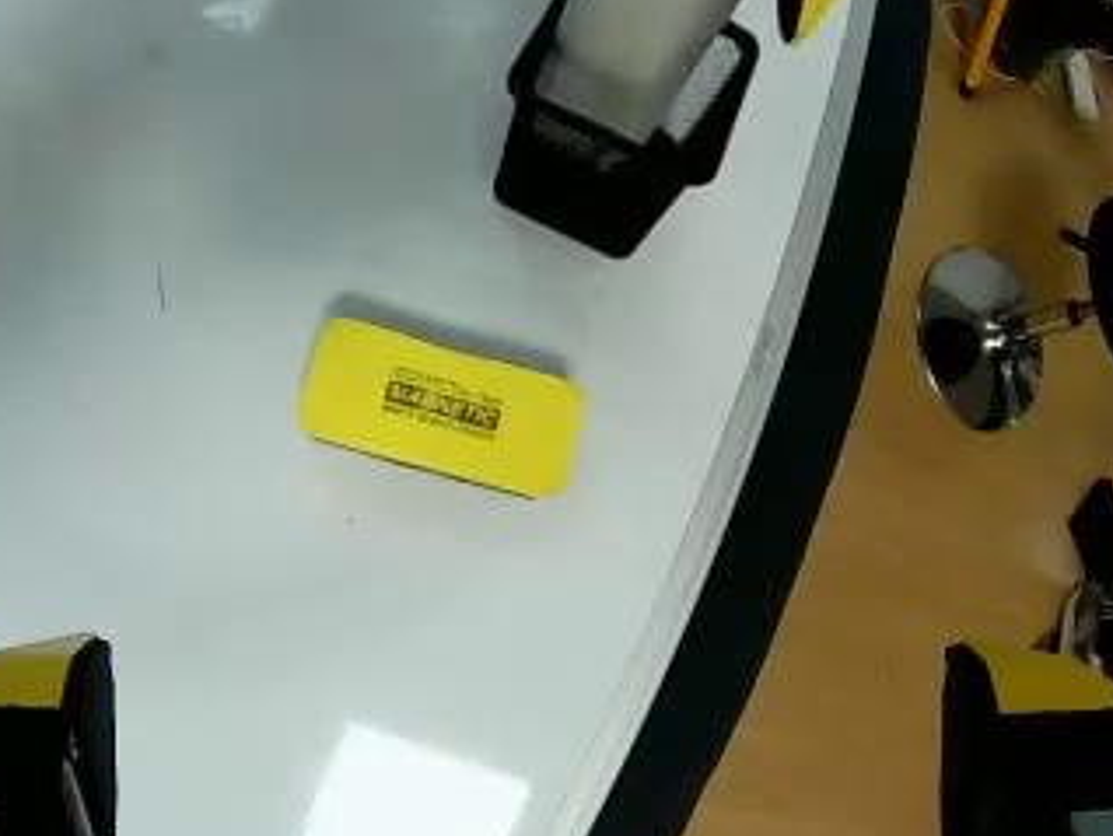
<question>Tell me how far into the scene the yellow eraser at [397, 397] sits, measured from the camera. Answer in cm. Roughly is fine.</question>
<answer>28</answer>
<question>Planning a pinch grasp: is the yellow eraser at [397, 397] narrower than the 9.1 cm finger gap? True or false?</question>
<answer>True.</answer>
